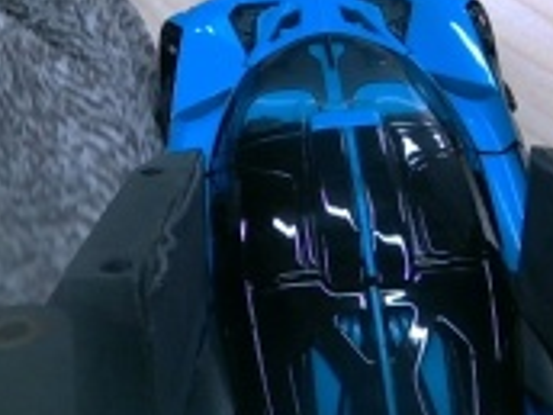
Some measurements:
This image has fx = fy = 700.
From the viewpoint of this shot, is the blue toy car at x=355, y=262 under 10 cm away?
Yes
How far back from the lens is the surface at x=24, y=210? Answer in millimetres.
Around 118 mm
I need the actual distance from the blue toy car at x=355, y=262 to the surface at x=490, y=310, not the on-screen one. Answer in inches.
Around 0.7 in
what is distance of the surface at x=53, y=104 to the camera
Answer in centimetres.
Around 12.7 cm
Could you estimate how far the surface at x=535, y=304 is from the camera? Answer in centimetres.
Around 8.6 cm
